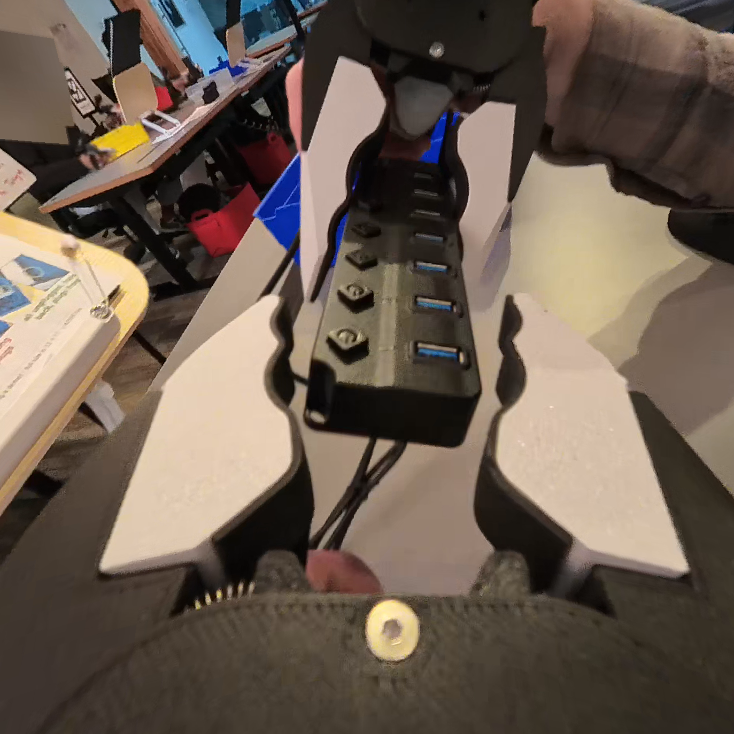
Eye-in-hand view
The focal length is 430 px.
| farther from viewpoint the surface at column 641, row 359 vs the surface at column 450, row 281 | The surface at column 641, row 359 |
| farther from viewpoint the sleeve near column 716, row 119 vs the surface at column 52, row 159 | The surface at column 52, row 159 |
| farther from viewpoint the grey table near column 716, row 402 vs the surface at column 132, row 35 | The surface at column 132, row 35 |
| farther from viewpoint the surface at column 212, row 90 vs the surface at column 452, row 545 | The surface at column 212, row 90 |
| the surface at column 726, row 482 depth estimate | 0.24 meters |
